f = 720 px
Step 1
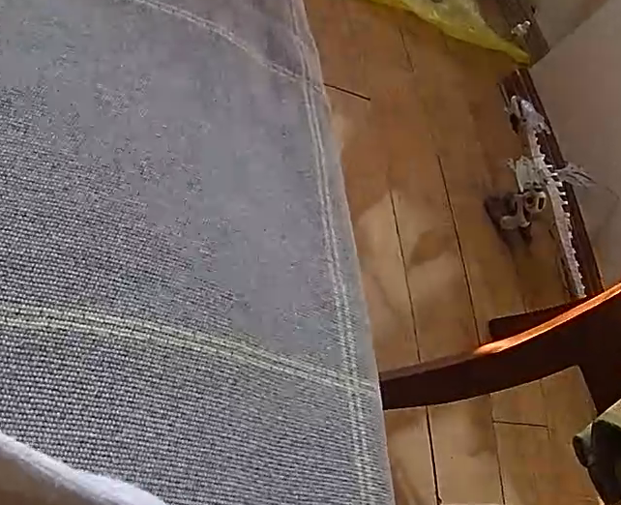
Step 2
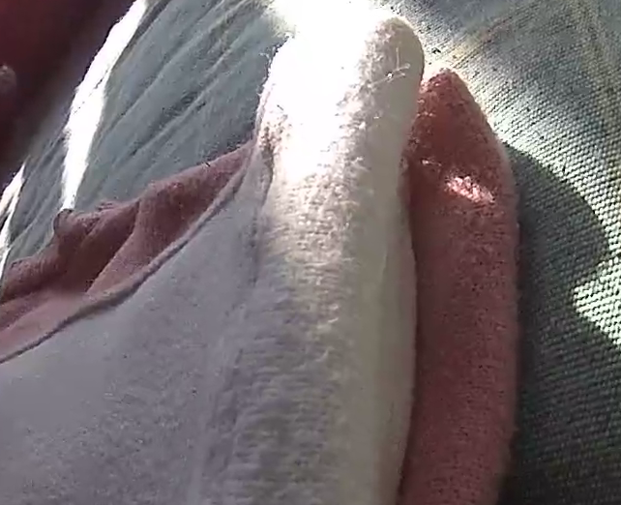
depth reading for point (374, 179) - 5.0 in
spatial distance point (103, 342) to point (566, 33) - 6.1 in
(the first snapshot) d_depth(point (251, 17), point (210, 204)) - 3.1 in
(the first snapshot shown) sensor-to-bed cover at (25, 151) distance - 8.1 in
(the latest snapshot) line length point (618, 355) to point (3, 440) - 7.3 in
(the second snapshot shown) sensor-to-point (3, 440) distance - 8.4 in
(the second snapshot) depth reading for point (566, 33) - 6.9 in
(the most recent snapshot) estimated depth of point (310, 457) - 4.0 in
